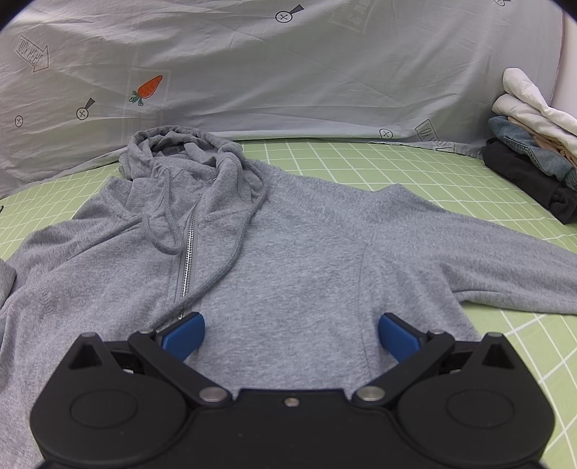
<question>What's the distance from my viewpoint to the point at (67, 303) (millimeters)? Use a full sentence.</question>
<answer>From the viewpoint of this photo, the point at (67, 303) is 144 mm away.</answer>
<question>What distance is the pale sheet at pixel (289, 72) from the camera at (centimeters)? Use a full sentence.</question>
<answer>The distance from the camera to the pale sheet at pixel (289, 72) is 39.6 cm.</answer>
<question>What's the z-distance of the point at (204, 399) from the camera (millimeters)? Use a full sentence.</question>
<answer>In this image, the depth of the point at (204, 399) is roughly 54 mm.</answer>
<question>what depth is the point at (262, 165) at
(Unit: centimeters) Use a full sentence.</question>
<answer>From the lens, the point at (262, 165) is about 29.1 cm away.</answer>
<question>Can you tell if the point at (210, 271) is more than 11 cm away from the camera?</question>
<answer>yes</answer>
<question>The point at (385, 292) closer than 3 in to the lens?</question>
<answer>no</answer>
